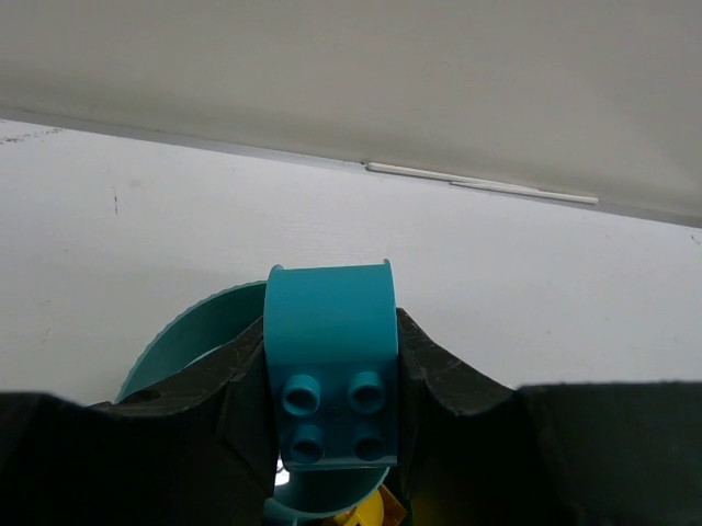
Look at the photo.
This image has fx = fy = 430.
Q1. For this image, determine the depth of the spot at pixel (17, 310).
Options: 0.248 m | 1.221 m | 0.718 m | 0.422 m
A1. 0.248 m

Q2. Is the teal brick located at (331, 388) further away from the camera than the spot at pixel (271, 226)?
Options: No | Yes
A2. No

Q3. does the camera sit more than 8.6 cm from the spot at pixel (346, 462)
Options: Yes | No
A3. Yes

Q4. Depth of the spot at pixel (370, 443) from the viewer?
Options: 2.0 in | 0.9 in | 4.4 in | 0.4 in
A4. 4.4 in

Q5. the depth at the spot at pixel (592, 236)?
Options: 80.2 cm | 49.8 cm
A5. 49.8 cm

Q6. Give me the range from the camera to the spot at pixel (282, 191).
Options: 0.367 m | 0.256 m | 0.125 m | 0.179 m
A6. 0.367 m

